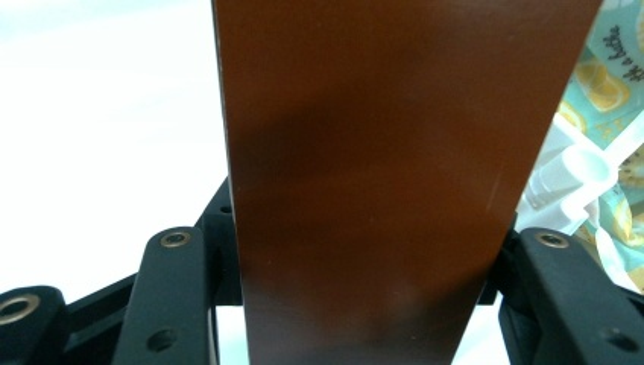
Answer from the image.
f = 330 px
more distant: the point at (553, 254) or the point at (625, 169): the point at (625, 169)
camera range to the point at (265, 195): 62mm
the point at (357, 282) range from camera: 74mm
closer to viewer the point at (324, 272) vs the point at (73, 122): the point at (324, 272)
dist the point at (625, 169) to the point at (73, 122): 302mm
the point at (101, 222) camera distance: 174mm
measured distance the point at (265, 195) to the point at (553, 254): 60mm
